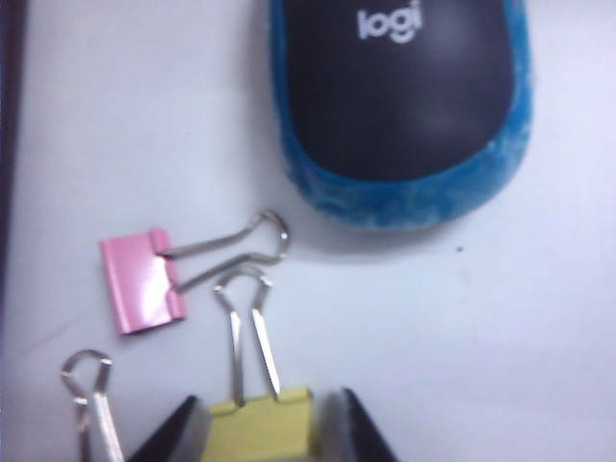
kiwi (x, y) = no kiwi in view
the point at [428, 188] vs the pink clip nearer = point at [428, 188]
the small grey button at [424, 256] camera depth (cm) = no small grey button visible
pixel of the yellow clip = [260, 423]
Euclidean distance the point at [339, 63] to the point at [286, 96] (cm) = 1.4
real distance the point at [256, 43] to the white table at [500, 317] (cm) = 9.7
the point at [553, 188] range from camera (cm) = 10.3
